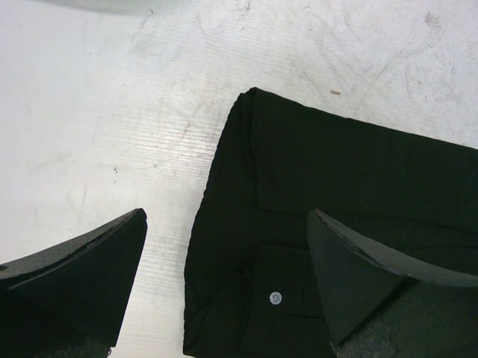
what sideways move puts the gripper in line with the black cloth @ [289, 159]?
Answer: 53 millimeters to the right
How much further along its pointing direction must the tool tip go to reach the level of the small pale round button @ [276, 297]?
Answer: 11 millimeters
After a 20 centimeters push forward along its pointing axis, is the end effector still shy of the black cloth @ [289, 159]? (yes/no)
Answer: No
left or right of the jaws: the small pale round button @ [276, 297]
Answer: Right
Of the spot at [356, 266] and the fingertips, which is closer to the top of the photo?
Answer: The fingertips
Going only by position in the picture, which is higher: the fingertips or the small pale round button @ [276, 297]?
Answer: The fingertips
